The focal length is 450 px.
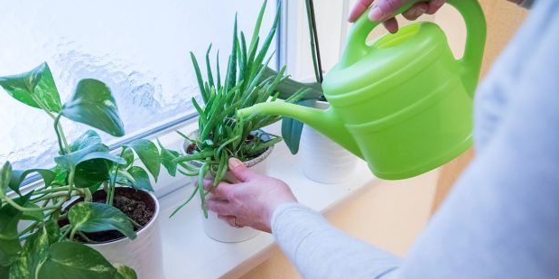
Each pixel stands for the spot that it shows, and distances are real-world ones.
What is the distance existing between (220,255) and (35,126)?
0.27 meters

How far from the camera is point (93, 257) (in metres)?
0.35

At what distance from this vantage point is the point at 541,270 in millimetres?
214

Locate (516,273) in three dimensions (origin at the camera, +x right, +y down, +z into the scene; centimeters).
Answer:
(11, 6, 22)

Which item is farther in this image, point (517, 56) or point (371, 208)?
point (371, 208)

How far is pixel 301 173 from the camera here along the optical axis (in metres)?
0.74

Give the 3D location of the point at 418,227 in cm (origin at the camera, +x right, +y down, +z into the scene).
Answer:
(34, 21, 109)

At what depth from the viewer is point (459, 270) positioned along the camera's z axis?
0.23 meters

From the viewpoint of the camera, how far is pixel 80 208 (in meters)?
0.39

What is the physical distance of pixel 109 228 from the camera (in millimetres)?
378

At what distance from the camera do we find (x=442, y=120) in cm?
41

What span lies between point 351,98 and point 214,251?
29 cm

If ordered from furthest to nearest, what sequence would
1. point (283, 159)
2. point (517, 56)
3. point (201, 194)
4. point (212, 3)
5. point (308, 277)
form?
point (283, 159) → point (212, 3) → point (201, 194) → point (308, 277) → point (517, 56)

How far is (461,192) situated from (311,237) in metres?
0.18

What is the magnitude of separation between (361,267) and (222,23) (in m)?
0.45

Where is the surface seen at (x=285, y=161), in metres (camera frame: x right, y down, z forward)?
(0.01, 0.04, 0.78)

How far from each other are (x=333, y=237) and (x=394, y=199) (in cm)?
57

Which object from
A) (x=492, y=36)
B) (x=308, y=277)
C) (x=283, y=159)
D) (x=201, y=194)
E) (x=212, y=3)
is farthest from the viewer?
(x=492, y=36)

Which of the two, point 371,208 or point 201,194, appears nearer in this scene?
point 201,194

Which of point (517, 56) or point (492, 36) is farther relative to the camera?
point (492, 36)

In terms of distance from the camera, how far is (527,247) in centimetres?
21

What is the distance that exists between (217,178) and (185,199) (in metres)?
0.19

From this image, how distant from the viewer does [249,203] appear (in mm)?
467
